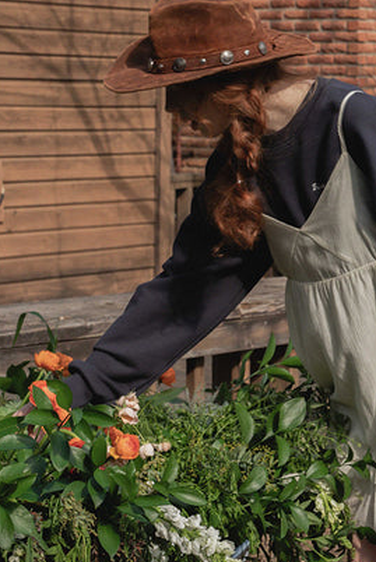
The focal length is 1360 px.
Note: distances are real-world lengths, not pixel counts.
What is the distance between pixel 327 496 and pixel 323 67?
986 centimetres

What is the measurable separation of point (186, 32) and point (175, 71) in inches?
2.9

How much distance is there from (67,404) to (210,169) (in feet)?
2.15

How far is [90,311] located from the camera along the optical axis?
4.31 m

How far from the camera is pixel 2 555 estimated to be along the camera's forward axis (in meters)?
2.31

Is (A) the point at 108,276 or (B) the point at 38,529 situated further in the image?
(A) the point at 108,276

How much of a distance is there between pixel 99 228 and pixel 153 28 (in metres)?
5.61

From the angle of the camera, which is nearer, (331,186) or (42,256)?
(331,186)

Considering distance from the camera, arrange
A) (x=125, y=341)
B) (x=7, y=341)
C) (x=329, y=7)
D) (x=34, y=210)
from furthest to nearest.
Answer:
(x=329, y=7) → (x=34, y=210) → (x=7, y=341) → (x=125, y=341)

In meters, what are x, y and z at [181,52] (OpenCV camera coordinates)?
(-0.01, -0.42, 2.50)

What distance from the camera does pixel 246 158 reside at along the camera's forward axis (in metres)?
2.56

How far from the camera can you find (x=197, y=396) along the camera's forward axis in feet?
13.7

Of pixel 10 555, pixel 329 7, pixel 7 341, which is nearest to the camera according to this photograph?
pixel 10 555

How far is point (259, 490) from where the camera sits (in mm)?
2518

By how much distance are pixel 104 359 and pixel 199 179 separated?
277 inches

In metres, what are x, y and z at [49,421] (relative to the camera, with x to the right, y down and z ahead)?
(-0.24, 0.24, 2.31)

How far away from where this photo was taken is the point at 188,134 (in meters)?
13.0

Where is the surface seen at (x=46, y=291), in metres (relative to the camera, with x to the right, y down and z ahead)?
(-0.82, 0.06, 7.89)

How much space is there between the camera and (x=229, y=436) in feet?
8.58

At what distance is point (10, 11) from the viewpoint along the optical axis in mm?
7598

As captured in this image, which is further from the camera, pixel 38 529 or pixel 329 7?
pixel 329 7

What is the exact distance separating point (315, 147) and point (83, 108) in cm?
552

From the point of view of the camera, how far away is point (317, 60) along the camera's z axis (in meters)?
12.4
